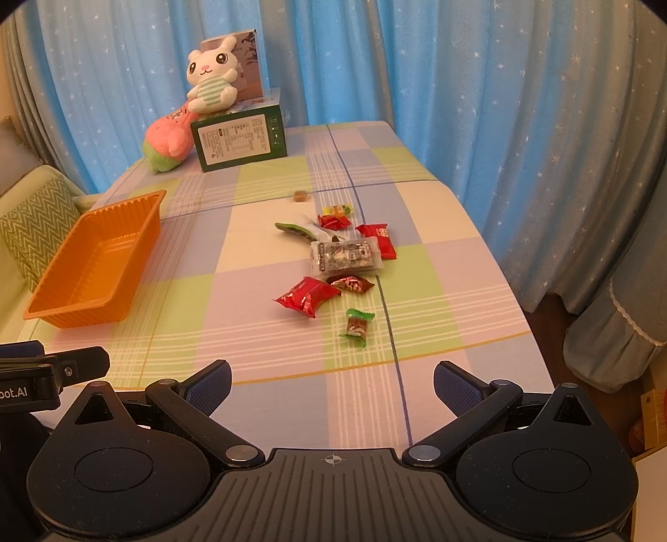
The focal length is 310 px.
> From this vantage point, how far off is the green-wrapped candy @ (358,327)?
328 millimeters
> Does the green box @ (239,139) lie beyond 500 millimeters of the camera?
yes
> Give an estimate of the distance between the red packet @ (306,296) and the green-wrapped candy @ (358,327).
65 millimeters
> What's the range from the camera to the small brown candy @ (299,195)?
529 millimeters
> Which is the closer of the two, the red packet @ (306,296) or the spot at pixel (302,244)?
the red packet @ (306,296)
> Distance from camera: which is greater, the spot at pixel (531,354) or the spot at pixel (302,177)?
the spot at pixel (302,177)
> Judging from the image, how far is the small brown candy @ (299,195) from the green box @ (239,139)?
240 millimeters
